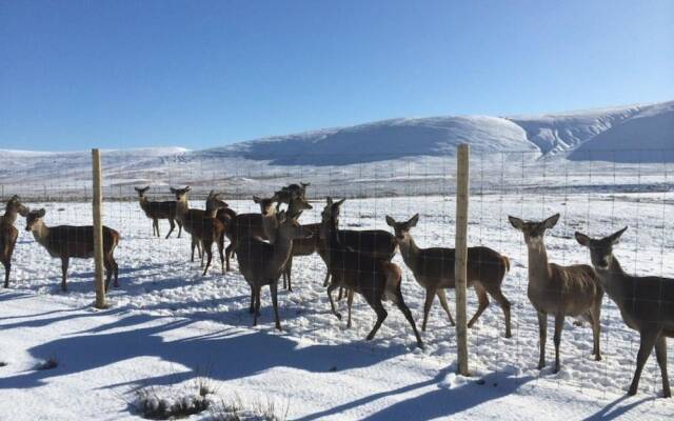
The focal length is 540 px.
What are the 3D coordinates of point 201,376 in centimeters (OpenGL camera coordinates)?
(-160, -196, -643)

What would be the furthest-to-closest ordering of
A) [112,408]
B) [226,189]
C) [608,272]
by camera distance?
[226,189]
[608,272]
[112,408]

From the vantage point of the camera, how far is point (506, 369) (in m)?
6.73

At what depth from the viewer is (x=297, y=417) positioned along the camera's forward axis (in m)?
5.36

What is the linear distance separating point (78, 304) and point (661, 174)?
75602 millimetres

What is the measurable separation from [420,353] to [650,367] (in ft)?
9.56

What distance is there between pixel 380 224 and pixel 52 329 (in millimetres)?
13773

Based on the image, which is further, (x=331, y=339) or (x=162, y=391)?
(x=331, y=339)

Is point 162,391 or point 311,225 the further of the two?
point 311,225

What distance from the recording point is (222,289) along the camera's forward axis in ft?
36.3

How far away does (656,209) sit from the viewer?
26.1 m

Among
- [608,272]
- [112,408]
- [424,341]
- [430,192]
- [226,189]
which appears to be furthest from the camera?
[226,189]

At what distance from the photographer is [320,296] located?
422 inches

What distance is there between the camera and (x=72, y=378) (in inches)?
251

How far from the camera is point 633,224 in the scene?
2094cm

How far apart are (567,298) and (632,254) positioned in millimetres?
8959

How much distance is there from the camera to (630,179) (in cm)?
6612

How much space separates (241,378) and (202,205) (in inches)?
937

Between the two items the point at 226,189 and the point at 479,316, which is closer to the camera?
the point at 479,316

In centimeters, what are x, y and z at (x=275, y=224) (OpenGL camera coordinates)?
(-121, -28, -1070)

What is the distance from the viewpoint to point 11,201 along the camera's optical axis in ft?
42.1

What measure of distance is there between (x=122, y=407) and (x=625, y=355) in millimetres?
6426

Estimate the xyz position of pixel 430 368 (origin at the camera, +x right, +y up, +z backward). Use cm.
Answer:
(114, -193, -664)
